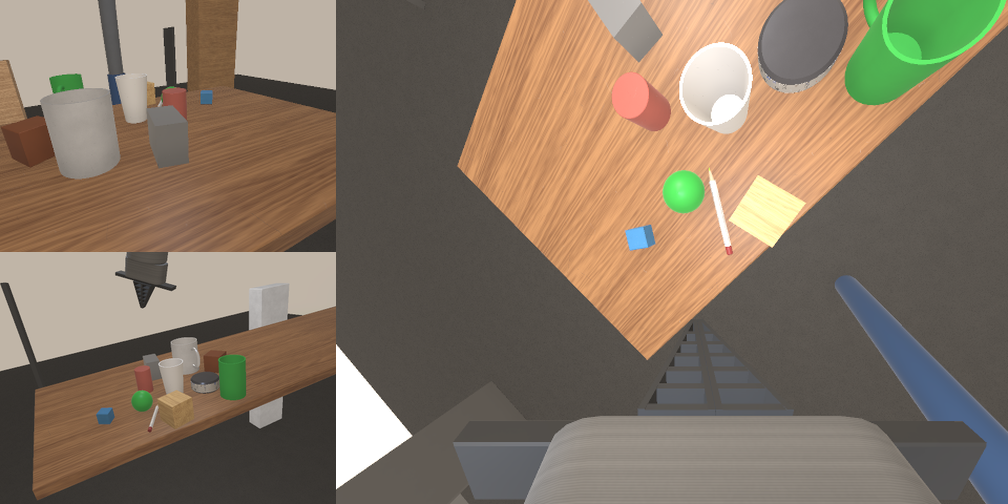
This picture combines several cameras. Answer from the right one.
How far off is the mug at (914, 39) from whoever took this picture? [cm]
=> ~26.4 centimeters
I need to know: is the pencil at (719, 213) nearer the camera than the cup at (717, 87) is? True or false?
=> False
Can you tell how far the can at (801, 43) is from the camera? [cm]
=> ~26.9 centimeters
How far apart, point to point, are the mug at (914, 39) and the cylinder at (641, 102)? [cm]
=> ~28.5 centimeters
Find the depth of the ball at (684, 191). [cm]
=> ~32.4 centimeters
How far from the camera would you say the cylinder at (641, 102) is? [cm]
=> ~29.8 centimeters
